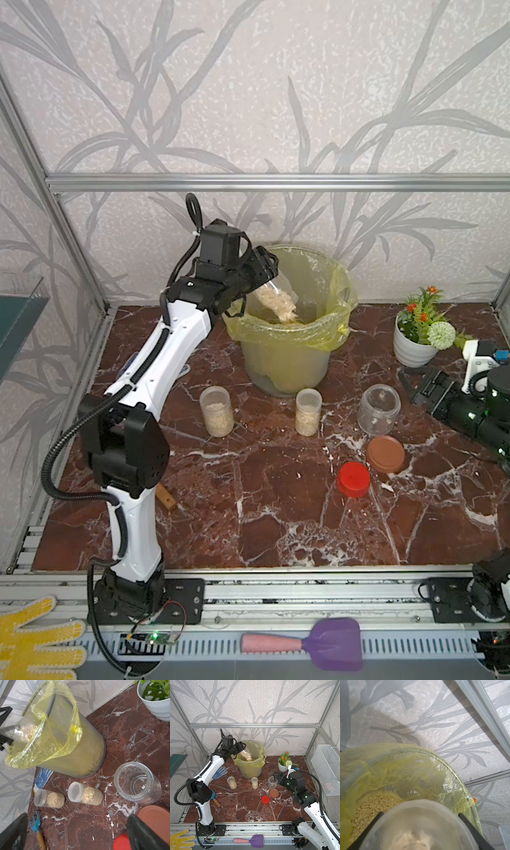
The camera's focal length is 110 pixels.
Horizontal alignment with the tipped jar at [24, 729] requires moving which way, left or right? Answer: Left
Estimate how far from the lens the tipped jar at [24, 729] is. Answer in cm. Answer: 31.7 cm
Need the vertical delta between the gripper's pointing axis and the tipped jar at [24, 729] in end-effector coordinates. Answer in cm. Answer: Up by 0.4 cm
